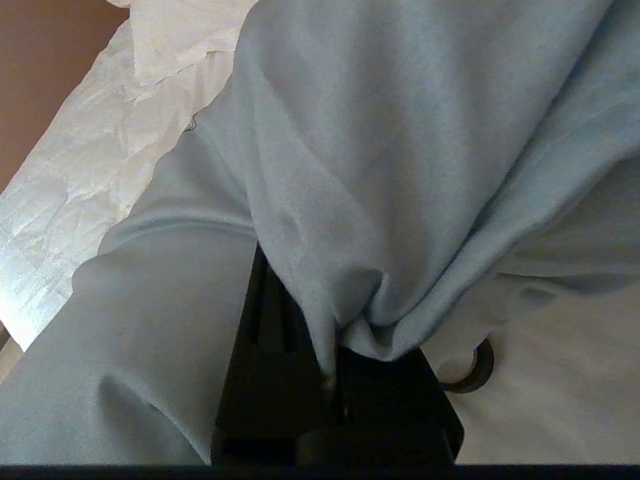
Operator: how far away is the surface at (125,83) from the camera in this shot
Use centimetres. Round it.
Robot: 108 cm or so.
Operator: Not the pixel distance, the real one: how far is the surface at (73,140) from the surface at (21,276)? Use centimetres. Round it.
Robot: Somewhere around 44 cm.
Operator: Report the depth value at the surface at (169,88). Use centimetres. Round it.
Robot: Depth: 92 cm.
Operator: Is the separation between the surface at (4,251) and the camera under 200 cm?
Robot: yes
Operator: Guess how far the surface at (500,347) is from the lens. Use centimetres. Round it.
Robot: About 33 cm from the camera.
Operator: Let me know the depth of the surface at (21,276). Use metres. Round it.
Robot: That's 0.81 m.
